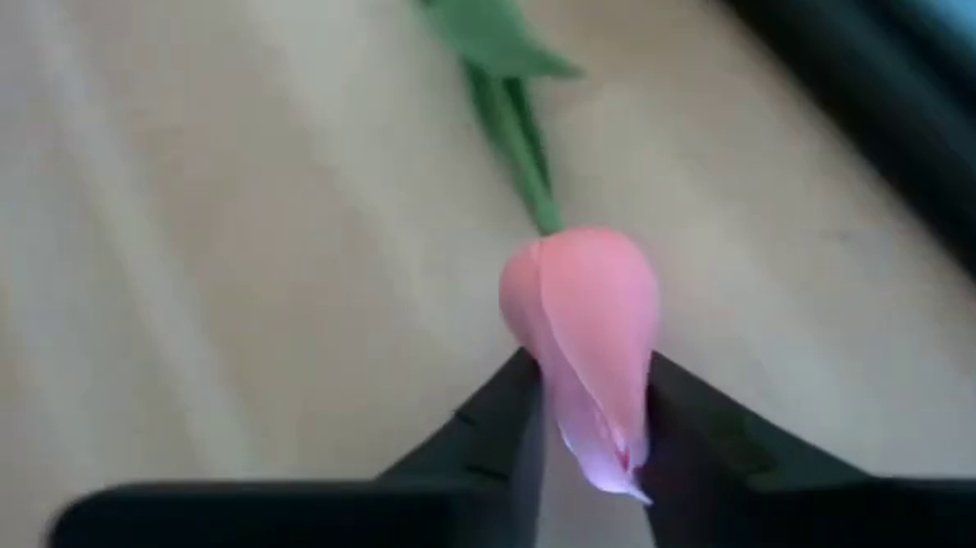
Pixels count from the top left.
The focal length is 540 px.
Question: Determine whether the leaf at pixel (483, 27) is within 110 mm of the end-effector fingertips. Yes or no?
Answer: yes

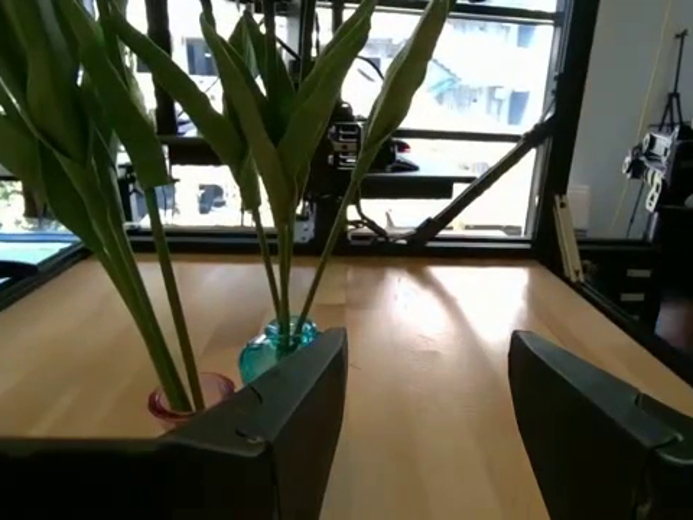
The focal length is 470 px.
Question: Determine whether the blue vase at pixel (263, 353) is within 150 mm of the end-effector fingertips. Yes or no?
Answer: no

